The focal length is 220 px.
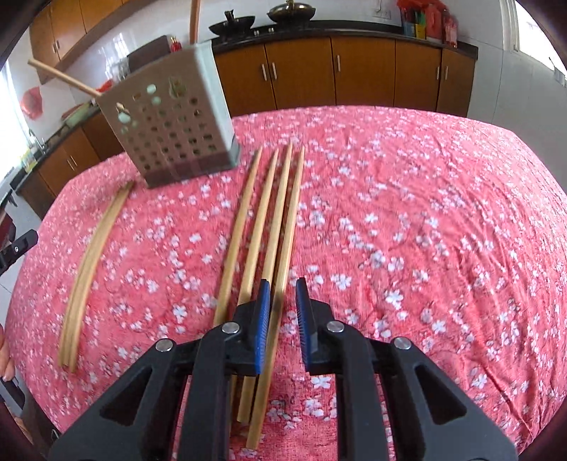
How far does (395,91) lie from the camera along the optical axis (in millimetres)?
1079

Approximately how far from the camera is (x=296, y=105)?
3.933 feet

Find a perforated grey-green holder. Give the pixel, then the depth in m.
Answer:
(170, 124), 0.180 m

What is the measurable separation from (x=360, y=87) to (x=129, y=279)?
1455mm

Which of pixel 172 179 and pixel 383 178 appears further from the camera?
pixel 172 179

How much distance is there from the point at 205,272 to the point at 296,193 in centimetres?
9.9

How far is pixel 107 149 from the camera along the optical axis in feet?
4.063

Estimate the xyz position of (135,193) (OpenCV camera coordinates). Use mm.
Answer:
(-201, -50, 245)

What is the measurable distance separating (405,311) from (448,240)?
0.237ft

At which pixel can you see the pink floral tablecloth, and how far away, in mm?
[407,213], 160 mm

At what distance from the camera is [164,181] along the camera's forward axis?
23.6 centimetres

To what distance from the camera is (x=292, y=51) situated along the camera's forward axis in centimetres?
92.1

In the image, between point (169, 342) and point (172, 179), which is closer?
point (169, 342)

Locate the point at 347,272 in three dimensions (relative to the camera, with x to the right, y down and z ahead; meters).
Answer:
(0.042, 0.028, 0.138)

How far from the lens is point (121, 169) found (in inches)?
12.15

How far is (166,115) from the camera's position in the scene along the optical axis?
6.74 inches

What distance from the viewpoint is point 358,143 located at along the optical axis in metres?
0.234

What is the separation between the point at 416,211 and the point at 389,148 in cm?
10.4

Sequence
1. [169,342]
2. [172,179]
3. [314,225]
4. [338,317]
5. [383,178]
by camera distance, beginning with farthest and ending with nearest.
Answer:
[172,179] > [383,178] > [314,225] > [338,317] > [169,342]
